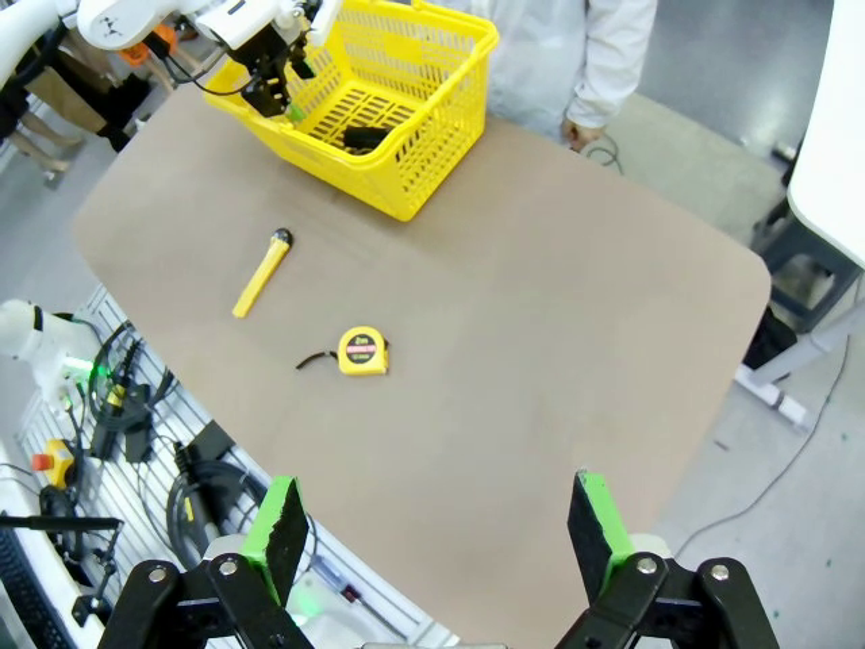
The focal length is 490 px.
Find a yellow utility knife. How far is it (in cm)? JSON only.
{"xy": [280, 242], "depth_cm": 67.4}
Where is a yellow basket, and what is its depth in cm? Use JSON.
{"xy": [400, 68], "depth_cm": 66.7}
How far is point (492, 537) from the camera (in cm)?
51.1
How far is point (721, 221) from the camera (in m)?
1.521
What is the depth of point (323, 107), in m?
0.749
